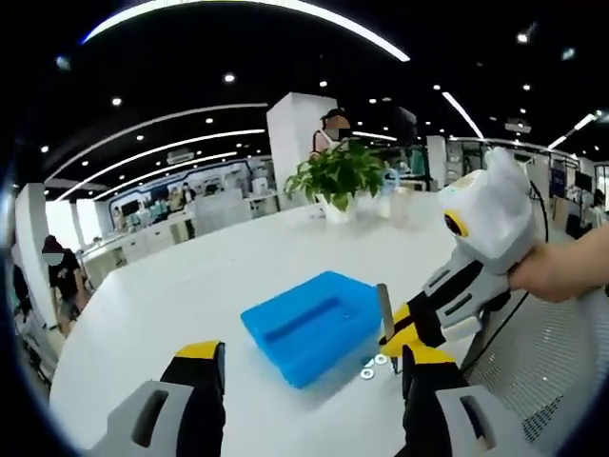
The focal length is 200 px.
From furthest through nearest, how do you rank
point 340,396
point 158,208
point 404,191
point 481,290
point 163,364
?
point 158,208 > point 404,191 > point 163,364 > point 340,396 > point 481,290

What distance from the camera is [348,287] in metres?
0.31

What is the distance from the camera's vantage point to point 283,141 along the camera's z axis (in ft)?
9.66

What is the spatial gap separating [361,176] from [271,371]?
2.123ft

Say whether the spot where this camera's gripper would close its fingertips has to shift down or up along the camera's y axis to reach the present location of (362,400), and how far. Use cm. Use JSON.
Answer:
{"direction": "down", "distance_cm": 10.4}

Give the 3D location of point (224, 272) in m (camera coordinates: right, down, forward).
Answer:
(-0.251, 0.068, 0.508)

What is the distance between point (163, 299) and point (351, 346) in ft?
1.53

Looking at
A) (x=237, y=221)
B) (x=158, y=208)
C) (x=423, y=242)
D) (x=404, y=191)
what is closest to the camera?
(x=423, y=242)

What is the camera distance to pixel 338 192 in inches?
27.89

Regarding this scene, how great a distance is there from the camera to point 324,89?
271.4cm

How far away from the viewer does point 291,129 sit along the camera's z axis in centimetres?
269.3

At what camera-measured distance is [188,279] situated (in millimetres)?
490

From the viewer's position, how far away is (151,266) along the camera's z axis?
0.65 metres

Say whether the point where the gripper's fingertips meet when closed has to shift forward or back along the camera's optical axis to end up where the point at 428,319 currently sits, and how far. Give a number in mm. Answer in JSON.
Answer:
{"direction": "forward", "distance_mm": 28}

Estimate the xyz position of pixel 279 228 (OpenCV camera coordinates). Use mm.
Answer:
(-160, -89, 872)

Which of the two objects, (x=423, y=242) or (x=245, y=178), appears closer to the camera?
(x=423, y=242)

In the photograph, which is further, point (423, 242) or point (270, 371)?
point (423, 242)

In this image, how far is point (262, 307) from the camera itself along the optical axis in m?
0.27

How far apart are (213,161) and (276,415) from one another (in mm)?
5411

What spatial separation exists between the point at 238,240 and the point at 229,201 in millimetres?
1042

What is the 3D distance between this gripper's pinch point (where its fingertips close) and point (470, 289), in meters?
0.12

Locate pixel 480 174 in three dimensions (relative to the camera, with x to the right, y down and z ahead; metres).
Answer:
(0.115, -0.051, 0.098)

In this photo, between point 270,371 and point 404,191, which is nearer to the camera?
point 270,371

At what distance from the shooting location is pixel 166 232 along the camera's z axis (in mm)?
1949

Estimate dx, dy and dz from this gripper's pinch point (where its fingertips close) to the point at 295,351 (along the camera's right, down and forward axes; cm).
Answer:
(-3.1, 8.0, 12.7)

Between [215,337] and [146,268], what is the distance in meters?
0.66

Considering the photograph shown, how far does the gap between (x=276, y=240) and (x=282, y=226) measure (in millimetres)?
203
